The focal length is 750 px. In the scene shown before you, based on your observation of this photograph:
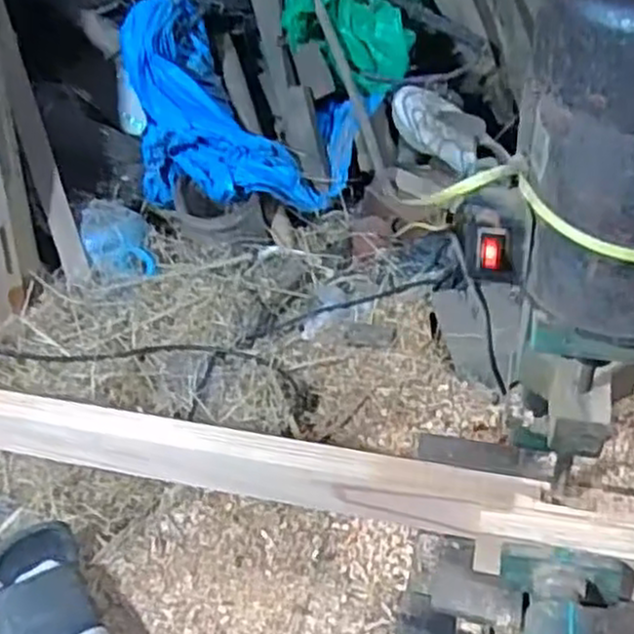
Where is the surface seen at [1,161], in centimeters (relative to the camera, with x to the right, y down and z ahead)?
(-50.3, -24.8, 120.3)

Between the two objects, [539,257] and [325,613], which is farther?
[325,613]

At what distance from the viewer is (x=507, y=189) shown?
0.450m

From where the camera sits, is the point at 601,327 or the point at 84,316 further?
the point at 84,316

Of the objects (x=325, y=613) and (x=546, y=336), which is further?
(x=325, y=613)

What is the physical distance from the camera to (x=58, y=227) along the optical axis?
4.433ft

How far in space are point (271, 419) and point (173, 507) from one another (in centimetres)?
17.2

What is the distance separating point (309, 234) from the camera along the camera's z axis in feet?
4.376

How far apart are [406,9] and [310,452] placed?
2.905 ft

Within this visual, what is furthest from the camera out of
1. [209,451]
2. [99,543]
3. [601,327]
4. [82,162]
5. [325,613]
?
[82,162]

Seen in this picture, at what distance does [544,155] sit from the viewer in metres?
0.409

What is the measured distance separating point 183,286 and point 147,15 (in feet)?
1.550

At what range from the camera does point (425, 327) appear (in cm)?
114.0

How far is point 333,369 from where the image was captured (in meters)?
1.122

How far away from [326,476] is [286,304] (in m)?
0.517

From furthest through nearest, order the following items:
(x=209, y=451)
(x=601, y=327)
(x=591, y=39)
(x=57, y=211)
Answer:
(x=57, y=211), (x=209, y=451), (x=601, y=327), (x=591, y=39)

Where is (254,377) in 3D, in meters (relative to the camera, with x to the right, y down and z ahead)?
(-0.092, 0.089, 1.099)

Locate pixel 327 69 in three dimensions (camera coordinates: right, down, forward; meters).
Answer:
(0.018, -0.433, 1.308)

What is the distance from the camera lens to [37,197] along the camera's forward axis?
1.327 metres

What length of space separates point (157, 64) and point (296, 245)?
0.391m

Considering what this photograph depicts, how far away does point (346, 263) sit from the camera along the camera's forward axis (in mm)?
1294

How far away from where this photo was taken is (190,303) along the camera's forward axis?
1175 mm

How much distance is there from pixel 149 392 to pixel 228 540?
271 mm
